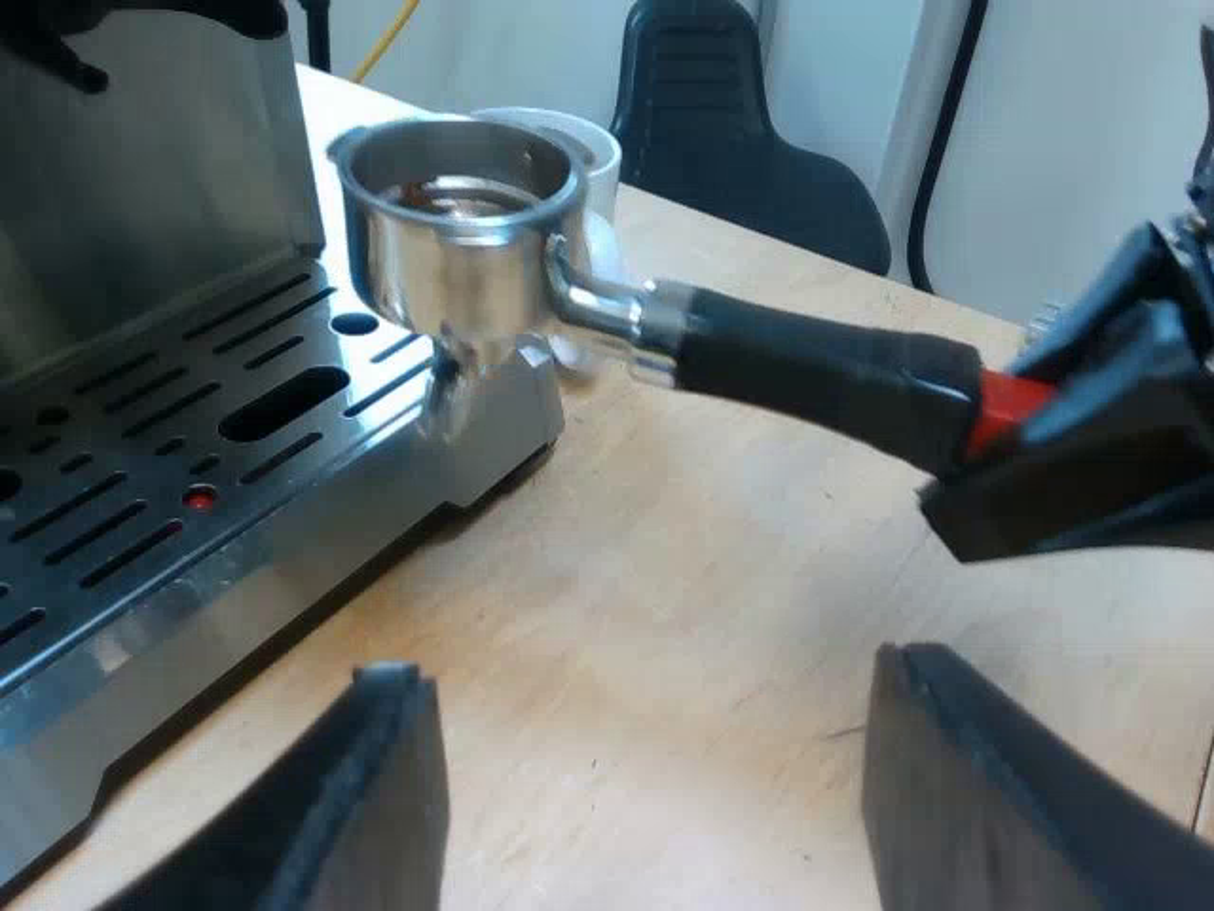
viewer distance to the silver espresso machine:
395 millimeters
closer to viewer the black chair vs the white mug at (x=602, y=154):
The white mug
